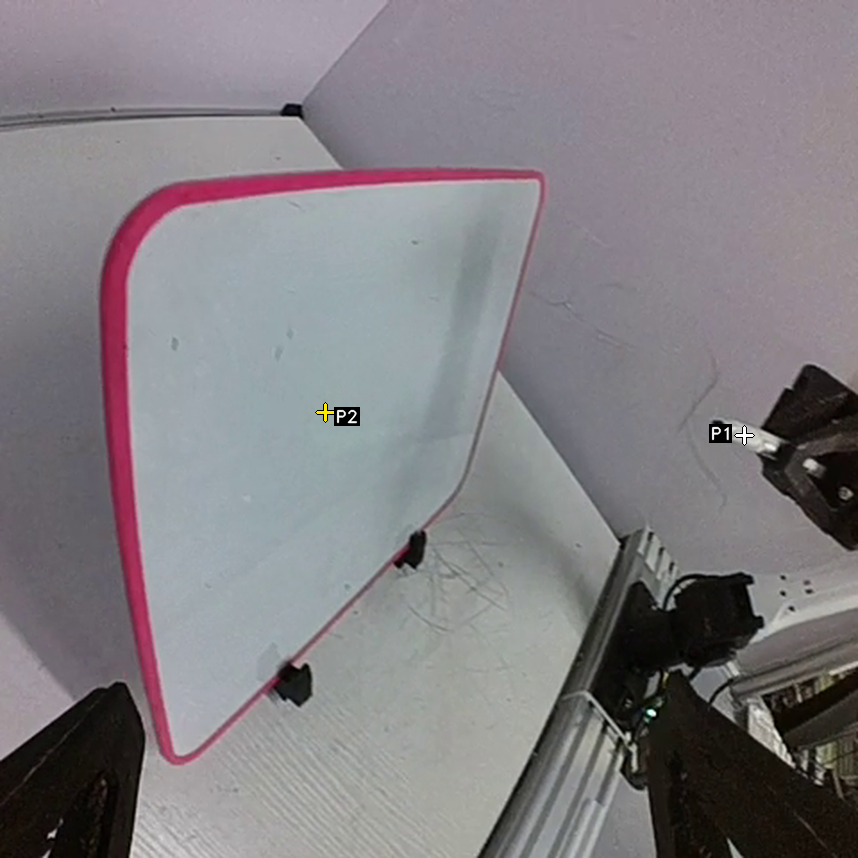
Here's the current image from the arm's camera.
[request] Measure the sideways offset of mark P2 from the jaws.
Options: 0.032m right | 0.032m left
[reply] 0.032m left
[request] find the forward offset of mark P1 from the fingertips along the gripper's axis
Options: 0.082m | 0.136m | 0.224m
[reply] 0.136m
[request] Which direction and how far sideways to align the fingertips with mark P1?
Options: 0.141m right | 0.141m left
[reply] 0.141m right
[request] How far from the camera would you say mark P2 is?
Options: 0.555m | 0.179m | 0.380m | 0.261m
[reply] 0.261m
